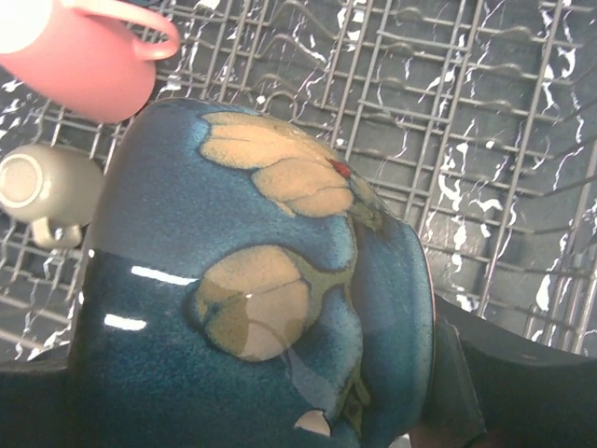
Question: From where this photo was taken, how far away is pixel x=63, y=302, in centimeters?
Answer: Roughly 35.8 centimeters

Question: From where this photo was taken, how far away is pixel x=193, y=255, in centimeters?
Answer: Roughly 6.4 centimeters

Question: How far does pixel x=42, y=106 lie from the point of view of this shot, in centimeters?
Answer: Roughly 37.1 centimeters

